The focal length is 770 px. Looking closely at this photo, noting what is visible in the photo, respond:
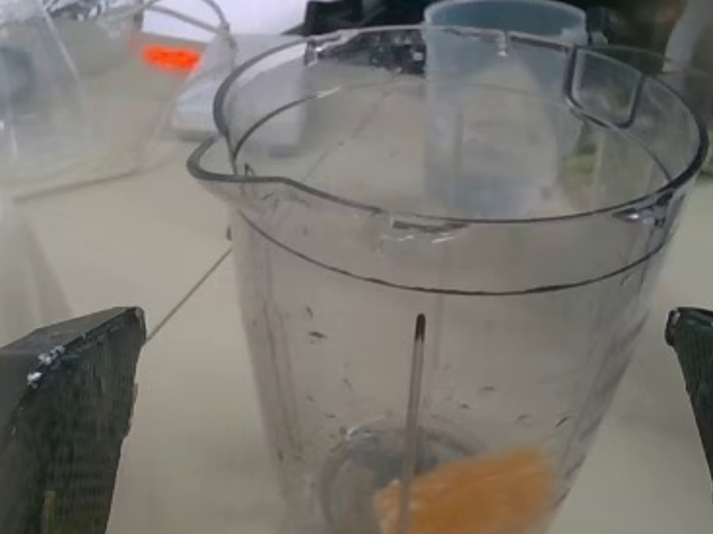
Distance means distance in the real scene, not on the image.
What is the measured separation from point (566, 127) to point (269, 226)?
11.3 centimetres

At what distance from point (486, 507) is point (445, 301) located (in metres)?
0.09

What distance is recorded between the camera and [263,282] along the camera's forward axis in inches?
7.45

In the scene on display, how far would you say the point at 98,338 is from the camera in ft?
0.27

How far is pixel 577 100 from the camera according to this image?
0.771 feet

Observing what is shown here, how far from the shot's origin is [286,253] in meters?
0.17

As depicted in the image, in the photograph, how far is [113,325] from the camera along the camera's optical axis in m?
0.09

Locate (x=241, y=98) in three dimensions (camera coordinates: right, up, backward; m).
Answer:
(-0.032, 0.046, -0.209)

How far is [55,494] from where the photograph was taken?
0.07 m

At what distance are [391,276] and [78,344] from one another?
94 millimetres

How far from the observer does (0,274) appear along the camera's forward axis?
20.8cm

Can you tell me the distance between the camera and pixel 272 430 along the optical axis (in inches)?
9.25

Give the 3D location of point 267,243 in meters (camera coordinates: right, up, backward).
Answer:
(-0.021, 0.005, -0.179)

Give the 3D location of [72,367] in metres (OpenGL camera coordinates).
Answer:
(-0.028, -0.010, -0.075)

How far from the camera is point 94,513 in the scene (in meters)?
0.08
